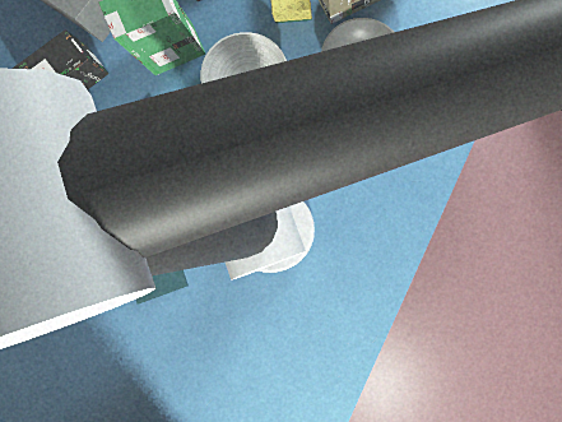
sensor-to-pixel <433, 143> distance ... 31.2 centimetres.
distance from camera to pixel <414, 171> ... 91.1 centimetres.
pixel <312, 191> camera range ... 30.9 centimetres.
depth to pixel <117, 112> ... 28.7 centimetres.
pixel <403, 3>–pixel <117, 112> distance ... 77.9 centimetres.
range to pixel <5, 255> ... 24.8 centimetres.
distance from camera to pixel <501, 260> ... 176.1 centimetres.
